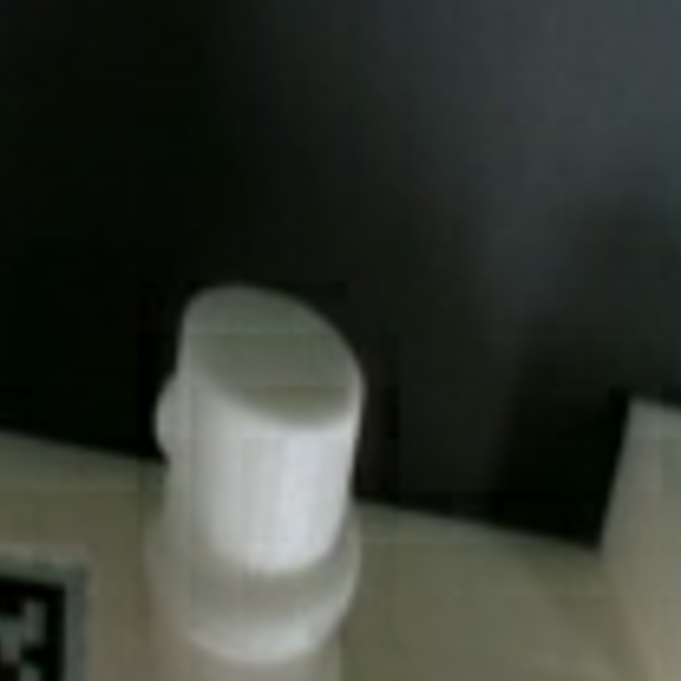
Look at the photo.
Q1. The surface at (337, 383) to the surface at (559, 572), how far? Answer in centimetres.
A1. About 5.8 cm

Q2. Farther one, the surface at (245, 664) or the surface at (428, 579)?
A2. The surface at (428, 579)

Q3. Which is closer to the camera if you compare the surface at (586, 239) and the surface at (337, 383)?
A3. The surface at (337, 383)

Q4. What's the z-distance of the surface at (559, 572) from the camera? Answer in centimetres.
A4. About 15.8 cm

